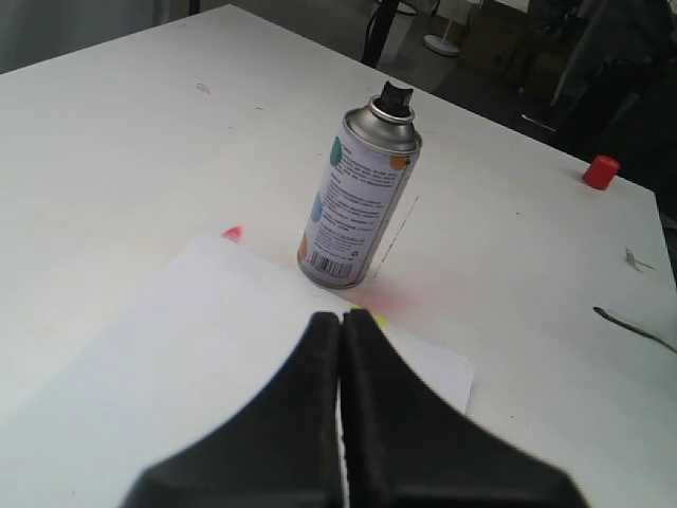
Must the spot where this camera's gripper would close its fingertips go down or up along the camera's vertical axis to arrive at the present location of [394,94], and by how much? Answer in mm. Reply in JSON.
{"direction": "up", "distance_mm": 123}

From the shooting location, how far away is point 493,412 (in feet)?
1.23

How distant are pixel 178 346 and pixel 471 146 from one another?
1.642 ft

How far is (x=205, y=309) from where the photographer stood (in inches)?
14.58

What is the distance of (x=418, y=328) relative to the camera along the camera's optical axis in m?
0.42

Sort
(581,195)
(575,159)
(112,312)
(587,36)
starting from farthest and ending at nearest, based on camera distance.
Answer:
(587,36) → (575,159) → (581,195) → (112,312)

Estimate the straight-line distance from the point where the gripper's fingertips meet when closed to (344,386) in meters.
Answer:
0.02

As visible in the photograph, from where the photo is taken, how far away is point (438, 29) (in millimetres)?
3627

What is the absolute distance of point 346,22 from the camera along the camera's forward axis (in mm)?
3264

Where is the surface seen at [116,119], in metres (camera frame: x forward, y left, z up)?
(0.536, 0.224, 0.114)

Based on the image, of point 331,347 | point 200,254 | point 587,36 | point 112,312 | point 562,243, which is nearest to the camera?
point 331,347

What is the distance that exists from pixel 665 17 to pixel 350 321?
9.722ft

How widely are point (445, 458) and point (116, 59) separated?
68.0 centimetres

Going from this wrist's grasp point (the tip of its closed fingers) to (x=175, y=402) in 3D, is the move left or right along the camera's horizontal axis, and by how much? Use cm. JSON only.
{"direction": "left", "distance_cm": 9.8}

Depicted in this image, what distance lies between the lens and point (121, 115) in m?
0.54

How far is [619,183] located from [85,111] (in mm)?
693

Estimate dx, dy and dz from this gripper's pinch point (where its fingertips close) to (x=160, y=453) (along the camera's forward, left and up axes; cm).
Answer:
(16.8, 9.8, -9.0)

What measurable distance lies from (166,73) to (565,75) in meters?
3.00

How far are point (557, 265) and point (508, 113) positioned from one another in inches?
103.53

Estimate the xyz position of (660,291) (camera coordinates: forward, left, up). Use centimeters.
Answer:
(55.4, -34.1, -6.4)

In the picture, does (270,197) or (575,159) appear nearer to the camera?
(270,197)

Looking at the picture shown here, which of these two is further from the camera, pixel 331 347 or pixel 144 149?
pixel 144 149

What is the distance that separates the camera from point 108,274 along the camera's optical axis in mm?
377

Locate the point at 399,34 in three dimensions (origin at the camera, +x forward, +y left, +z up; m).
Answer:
(3.157, -0.378, 1.181)

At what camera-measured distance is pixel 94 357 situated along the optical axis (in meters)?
0.32

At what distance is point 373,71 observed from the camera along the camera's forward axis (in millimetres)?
820
